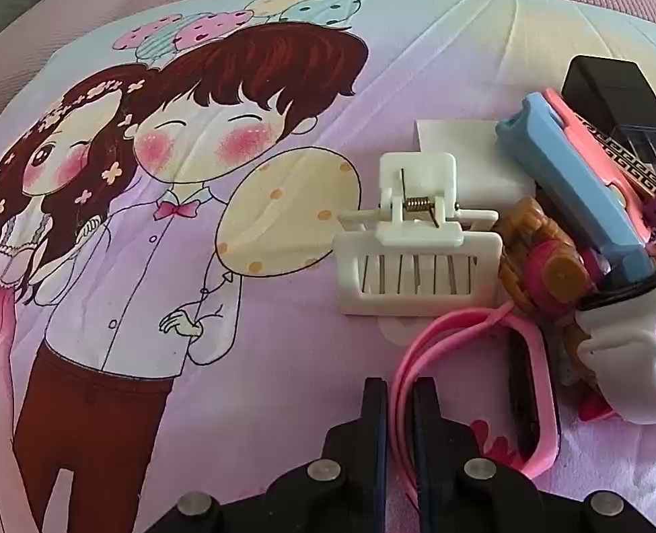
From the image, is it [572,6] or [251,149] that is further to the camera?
[572,6]

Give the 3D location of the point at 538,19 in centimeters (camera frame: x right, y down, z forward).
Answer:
(13.8, -17.7, 22.4)

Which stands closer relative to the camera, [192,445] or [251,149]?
[192,445]

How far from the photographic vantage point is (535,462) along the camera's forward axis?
3.70 inches

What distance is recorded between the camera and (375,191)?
168 mm

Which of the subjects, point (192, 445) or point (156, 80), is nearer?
point (192, 445)

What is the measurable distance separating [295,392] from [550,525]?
9.0 cm

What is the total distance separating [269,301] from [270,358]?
22 millimetres

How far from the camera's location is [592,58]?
0.16 m

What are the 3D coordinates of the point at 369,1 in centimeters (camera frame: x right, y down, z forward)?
(2.3, -19.5, 25.8)

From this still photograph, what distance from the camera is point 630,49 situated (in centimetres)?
19.8

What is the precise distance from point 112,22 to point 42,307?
377 mm

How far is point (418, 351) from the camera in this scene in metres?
0.12

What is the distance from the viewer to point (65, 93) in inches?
10.67

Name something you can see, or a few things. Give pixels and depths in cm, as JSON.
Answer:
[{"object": "pink watch", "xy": [530, 401], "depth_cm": 10.8}, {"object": "brown toy", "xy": [543, 253], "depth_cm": 11.5}, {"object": "white clip", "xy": [419, 243], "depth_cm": 11.4}, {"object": "black charger", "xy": [617, 98], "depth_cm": 14.4}]

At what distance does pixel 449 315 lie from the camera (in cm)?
12.5

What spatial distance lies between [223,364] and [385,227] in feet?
0.24

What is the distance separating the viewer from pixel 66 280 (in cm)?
17.6
